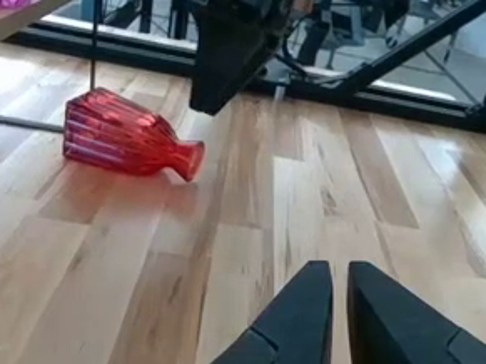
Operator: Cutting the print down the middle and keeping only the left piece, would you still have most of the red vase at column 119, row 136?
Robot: Yes
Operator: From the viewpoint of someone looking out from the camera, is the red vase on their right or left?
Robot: Left
